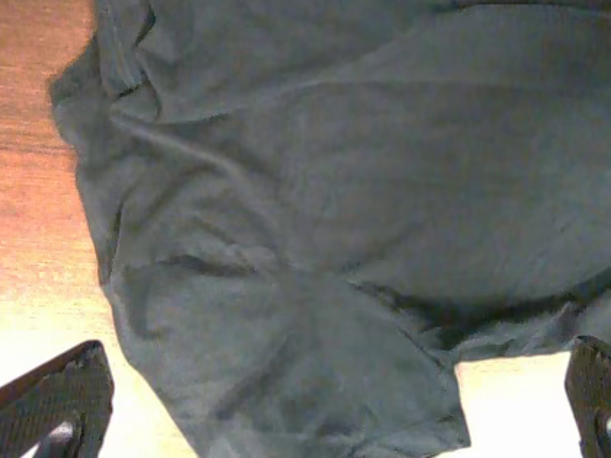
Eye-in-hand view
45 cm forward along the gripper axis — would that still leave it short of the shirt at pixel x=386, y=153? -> no
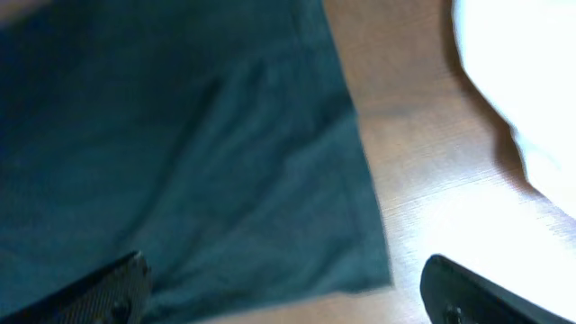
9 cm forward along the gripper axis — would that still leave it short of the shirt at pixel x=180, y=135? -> yes
